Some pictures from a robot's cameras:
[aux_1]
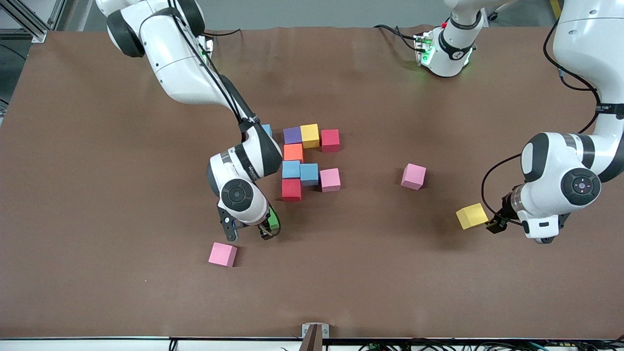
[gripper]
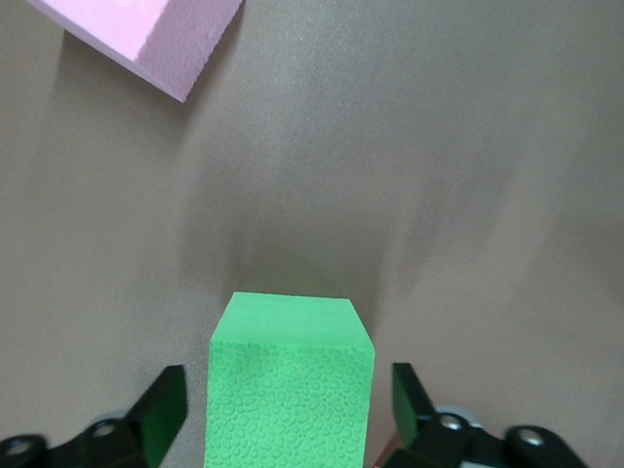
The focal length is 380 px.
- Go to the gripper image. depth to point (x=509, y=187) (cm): 19
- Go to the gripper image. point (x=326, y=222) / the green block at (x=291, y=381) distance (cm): 8
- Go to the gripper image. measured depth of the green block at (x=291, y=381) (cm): 14
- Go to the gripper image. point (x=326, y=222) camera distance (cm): 19
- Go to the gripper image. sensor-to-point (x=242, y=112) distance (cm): 18
